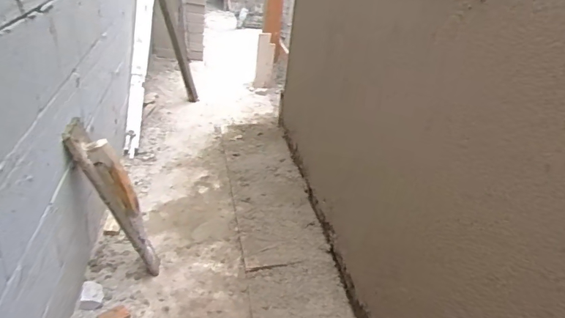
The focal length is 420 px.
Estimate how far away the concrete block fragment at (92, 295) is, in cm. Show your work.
Endpoints: (91, 280), (91, 310)
True size ≈ 8.6 cm
Size in pixels = 310 - 280 = 30 px
Distance from the camera = focal length * true size / size in pixels = 420 * 8.6 / 30 = 120.4 cm
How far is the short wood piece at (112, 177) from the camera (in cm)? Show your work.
Endpoints: (92, 141), (139, 211)
True size ≈ 23.7 cm
Size in pixels = sqrt((139 - 92)^2 + (211 - 141)^2) = 84 px
Distance from the camera = focal length * true size / size in pixels = 420 * 23.7 / 84 = 118.5 cm
